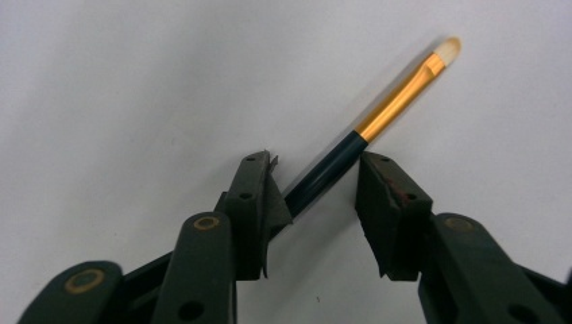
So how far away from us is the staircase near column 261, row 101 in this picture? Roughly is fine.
can't see any staircase

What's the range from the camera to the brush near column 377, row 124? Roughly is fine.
100 millimetres

